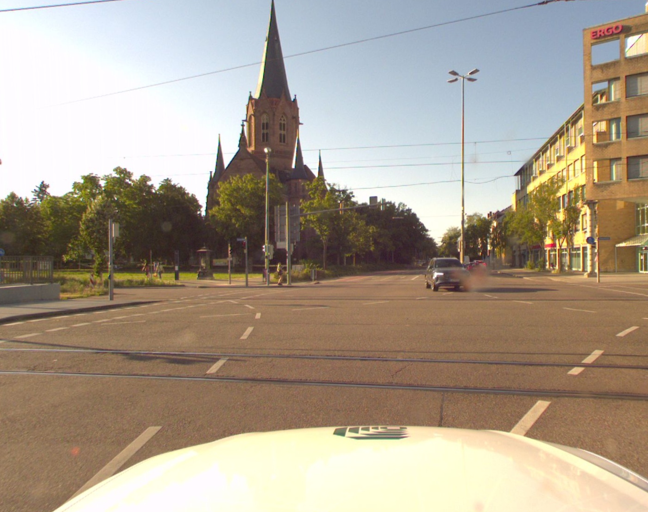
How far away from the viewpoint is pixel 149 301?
62.3ft

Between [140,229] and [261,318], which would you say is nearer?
[261,318]

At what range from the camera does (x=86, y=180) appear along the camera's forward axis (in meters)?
77.8

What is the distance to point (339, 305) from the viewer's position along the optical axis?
15.4 meters

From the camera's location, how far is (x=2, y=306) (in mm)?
16664

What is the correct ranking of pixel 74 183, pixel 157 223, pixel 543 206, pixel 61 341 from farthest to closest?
pixel 74 183 > pixel 157 223 > pixel 543 206 > pixel 61 341

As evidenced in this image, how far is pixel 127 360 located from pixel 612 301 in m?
15.3

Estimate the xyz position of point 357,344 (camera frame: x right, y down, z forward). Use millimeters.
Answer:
(640, 1572, 8108)

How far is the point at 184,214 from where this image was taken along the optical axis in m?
77.0

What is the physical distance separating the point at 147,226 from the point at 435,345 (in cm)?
7381

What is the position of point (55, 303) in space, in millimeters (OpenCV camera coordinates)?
(-9677, 1724, 17423)

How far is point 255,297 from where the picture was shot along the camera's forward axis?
20722 mm

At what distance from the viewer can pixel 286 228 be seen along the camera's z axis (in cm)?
3592

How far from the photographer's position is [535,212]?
5610 centimetres

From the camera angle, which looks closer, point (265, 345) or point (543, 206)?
point (265, 345)

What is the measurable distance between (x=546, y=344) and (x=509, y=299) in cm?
1058

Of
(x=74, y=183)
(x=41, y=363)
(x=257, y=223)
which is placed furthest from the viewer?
(x=74, y=183)

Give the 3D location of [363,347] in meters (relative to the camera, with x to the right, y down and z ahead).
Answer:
(0.72, 1.58, 7.81)

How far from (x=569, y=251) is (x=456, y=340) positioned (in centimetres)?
5802

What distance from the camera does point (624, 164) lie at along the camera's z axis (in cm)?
3670

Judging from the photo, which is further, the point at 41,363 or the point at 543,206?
the point at 543,206

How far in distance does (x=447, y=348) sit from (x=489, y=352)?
0.70 m

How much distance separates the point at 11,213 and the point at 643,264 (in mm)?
94302
